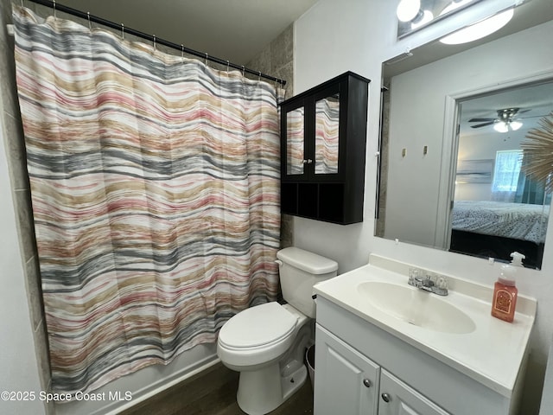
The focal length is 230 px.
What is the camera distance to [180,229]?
4.49 ft

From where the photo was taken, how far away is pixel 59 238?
105 centimetres

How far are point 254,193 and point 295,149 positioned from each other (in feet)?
1.42

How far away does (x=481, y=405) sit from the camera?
59 centimetres

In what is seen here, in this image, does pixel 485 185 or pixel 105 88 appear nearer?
pixel 485 185

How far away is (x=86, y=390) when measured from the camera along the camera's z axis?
1.19m

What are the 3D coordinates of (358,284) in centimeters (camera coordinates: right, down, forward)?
(39, 36, 107)

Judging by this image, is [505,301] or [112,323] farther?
[112,323]

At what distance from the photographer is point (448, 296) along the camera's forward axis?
0.96 metres

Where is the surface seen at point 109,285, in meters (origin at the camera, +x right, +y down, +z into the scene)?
(-0.88, 0.41, 1.19)

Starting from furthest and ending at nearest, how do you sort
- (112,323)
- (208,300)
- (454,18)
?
(208,300)
(112,323)
(454,18)

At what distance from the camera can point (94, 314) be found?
3.81 feet

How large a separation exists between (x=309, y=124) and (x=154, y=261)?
124cm

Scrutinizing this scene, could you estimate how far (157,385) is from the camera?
1.42m

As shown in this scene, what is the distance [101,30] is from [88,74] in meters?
0.22

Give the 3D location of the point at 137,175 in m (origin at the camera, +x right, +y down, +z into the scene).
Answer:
(-0.74, -0.17, 1.21)

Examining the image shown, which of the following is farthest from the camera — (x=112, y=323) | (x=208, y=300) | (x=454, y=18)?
(x=208, y=300)

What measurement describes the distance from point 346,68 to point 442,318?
4.51 feet

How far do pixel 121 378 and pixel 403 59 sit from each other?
2.29m

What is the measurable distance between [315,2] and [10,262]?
2048 millimetres

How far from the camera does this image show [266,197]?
1677 millimetres

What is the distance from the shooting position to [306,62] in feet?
5.20

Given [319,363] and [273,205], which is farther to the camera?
[273,205]
